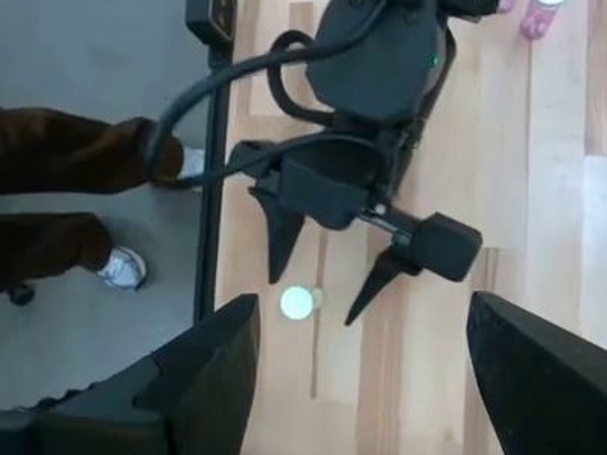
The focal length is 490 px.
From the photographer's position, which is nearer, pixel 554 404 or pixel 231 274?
pixel 554 404

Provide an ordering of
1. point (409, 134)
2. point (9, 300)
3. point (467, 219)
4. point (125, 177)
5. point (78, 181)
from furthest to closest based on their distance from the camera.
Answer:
point (9, 300)
point (125, 177)
point (78, 181)
point (467, 219)
point (409, 134)

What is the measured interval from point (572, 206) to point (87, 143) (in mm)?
877

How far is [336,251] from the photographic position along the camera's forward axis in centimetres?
44.6

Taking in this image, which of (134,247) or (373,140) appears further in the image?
(134,247)

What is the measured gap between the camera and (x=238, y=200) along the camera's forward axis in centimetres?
47.3

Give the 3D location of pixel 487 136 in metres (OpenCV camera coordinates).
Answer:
(0.159, -0.079, 0.421)

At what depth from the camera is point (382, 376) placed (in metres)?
0.43

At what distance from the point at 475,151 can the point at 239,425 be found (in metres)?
0.39

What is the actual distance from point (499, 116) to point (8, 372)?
1567mm

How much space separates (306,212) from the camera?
0.29m

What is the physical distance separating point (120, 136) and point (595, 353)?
1.09 meters

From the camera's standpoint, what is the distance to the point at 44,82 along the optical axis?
147.5cm

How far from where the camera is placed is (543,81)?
0.41 m

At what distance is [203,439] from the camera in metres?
0.07

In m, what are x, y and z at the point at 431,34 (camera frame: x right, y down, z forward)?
(0.060, -0.090, 0.228)

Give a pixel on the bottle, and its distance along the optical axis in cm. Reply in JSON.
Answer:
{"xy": [300, 303], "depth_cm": 38.8}

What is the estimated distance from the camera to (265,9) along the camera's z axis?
0.48 metres
